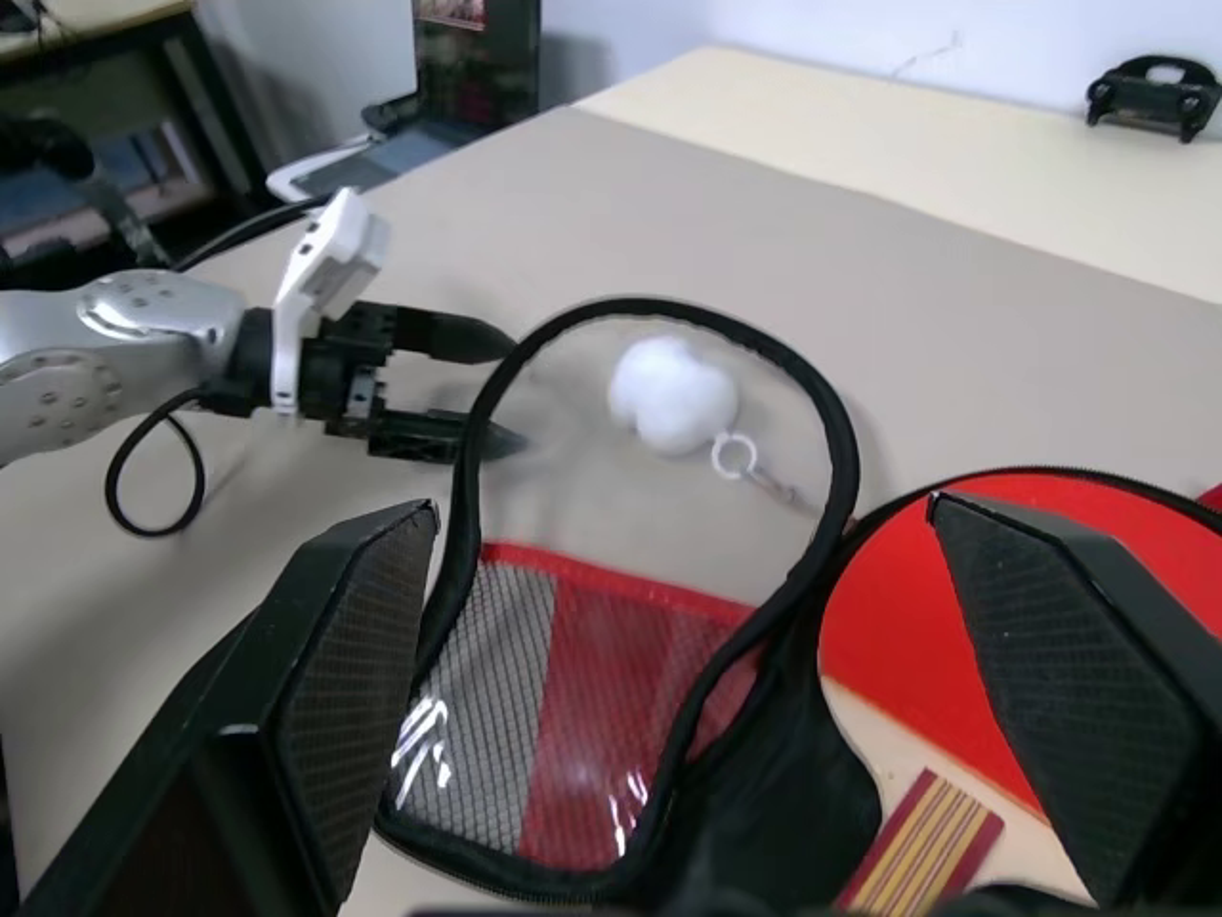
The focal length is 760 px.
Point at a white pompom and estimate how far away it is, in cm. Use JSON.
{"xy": [673, 396], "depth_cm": 36.5}
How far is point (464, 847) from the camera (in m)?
0.250
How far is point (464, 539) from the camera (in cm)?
32.4
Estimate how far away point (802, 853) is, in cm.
23.6
